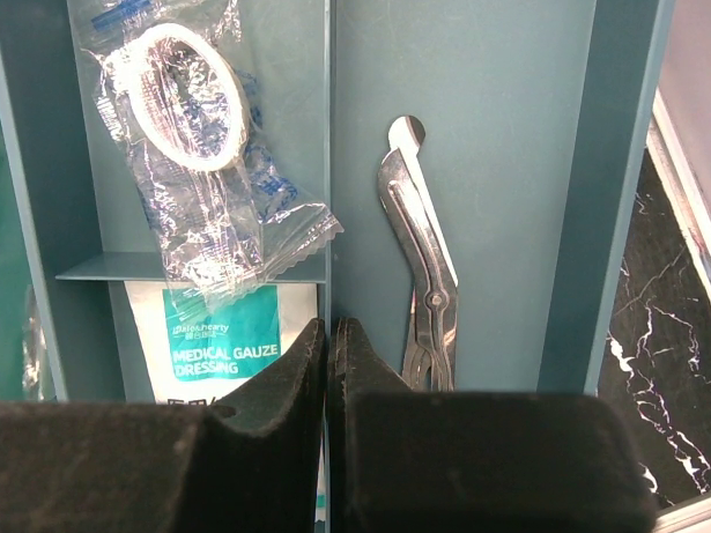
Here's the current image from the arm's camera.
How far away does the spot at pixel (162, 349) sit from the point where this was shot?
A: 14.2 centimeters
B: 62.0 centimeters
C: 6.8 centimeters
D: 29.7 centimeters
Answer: A
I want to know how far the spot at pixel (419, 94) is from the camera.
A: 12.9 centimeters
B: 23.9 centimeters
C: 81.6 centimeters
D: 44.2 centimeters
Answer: A
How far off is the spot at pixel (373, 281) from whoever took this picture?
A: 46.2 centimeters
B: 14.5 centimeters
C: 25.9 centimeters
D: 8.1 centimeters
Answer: B
